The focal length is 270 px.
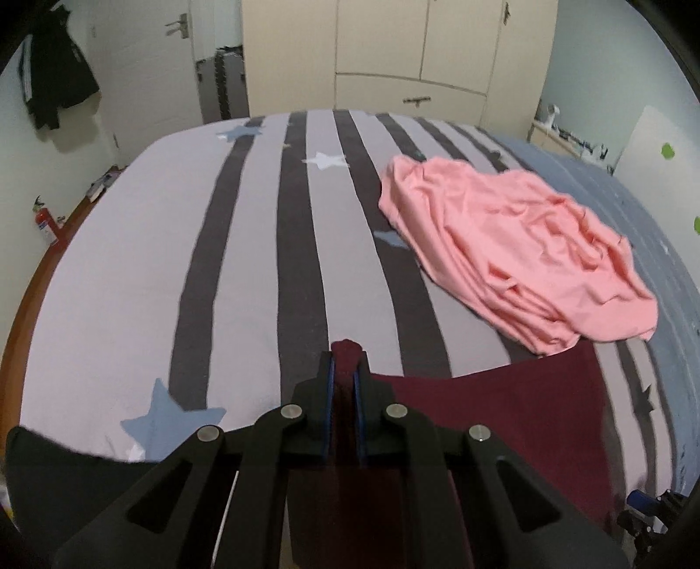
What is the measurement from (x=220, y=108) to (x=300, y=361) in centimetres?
137.9

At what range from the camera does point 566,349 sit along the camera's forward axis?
203mm

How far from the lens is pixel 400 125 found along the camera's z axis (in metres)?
0.52

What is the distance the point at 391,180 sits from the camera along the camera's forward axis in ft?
1.01

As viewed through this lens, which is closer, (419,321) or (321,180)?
(419,321)

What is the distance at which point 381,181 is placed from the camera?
356 millimetres

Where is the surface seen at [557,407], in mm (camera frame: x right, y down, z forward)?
(187, 106, 161)

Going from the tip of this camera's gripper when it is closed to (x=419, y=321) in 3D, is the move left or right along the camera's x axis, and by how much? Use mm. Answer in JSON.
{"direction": "right", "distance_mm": 67}

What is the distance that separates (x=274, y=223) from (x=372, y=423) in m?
0.26

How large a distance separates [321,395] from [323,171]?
34.6 centimetres

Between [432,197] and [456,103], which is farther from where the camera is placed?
[456,103]

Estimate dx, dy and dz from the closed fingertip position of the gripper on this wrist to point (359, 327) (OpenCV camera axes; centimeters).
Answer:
(1.4, -0.1, 9.2)

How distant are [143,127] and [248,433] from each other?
217.8 centimetres

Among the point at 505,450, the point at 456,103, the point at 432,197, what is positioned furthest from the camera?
the point at 456,103

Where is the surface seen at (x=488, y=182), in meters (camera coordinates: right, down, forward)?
(0.204, -0.145, 0.318)

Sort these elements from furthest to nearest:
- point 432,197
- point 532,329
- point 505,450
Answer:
point 432,197 → point 532,329 → point 505,450

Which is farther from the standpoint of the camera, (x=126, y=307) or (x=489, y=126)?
(x=489, y=126)

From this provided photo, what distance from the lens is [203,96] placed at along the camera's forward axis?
3.124 ft

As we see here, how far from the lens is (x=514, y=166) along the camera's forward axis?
0.45m

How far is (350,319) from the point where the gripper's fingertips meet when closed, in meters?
0.10

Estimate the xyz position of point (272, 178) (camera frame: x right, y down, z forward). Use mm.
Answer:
(-100, -154, 354)

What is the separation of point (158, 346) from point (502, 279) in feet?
1.08

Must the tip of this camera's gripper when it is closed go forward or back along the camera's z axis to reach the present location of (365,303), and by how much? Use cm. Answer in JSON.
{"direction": "forward", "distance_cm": 10.6}

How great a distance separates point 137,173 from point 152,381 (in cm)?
46.2

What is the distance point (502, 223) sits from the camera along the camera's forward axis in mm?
277

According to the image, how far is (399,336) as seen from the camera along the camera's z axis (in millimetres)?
219

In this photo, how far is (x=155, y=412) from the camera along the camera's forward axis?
0.16 metres
